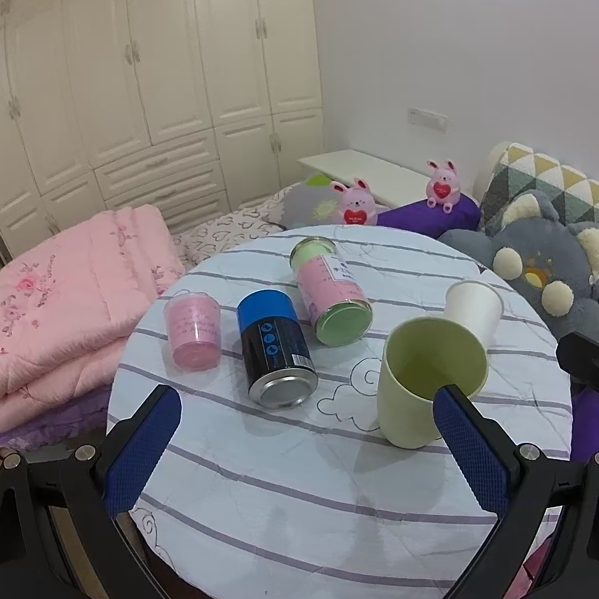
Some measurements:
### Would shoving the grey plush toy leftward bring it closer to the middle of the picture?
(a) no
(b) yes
b

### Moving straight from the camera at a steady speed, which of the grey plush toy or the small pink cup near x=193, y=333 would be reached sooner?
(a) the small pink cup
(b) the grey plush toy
a

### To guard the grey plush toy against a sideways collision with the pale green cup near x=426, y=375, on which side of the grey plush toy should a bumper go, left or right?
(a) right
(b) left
b

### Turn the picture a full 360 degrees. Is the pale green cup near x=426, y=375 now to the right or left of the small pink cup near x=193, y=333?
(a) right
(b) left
a

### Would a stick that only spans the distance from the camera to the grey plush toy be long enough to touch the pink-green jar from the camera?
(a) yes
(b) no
a

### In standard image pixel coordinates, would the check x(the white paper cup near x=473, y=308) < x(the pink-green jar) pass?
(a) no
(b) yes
a

